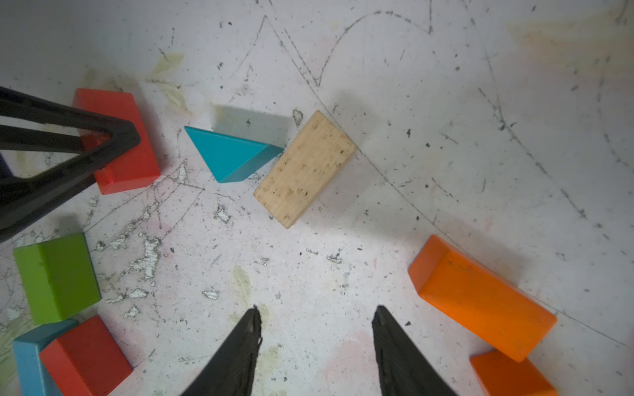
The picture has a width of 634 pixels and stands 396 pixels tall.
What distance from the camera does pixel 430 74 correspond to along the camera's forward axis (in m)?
0.14

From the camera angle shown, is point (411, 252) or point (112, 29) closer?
point (411, 252)

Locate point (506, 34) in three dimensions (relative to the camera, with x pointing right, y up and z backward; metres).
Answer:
(0.109, 0.084, -0.126)

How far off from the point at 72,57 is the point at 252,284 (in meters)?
0.23

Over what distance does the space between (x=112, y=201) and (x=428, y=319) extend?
26.3 cm

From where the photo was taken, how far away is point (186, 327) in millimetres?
189

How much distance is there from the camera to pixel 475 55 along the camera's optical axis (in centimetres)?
12.9

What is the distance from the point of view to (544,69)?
4.88 inches

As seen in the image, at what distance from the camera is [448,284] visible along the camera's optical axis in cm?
11.7

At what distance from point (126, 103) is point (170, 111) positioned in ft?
0.09

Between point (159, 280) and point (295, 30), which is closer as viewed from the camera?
point (295, 30)

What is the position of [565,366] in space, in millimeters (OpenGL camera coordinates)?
(157, -100, -139)

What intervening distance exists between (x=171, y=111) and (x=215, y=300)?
142 millimetres

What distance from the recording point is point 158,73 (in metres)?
0.17

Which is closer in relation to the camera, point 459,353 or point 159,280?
point 459,353

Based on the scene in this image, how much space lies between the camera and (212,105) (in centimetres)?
16.3

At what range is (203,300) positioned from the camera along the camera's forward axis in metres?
0.18
